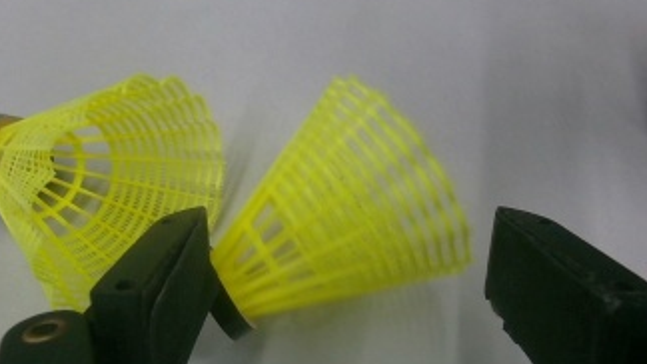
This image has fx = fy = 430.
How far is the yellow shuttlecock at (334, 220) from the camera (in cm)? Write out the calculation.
True size: about 4.6 cm
Edge pixels: (310, 115), (351, 294)
Size in pixels = sqrt((351 - 310)^2 + (294 - 115)^2) = 184 px
Distance = focal length * true size / size in pixels = 430 * 4.6 / 184 = 10.7 cm
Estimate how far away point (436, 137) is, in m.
0.18
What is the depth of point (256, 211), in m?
0.10
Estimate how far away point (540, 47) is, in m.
0.22
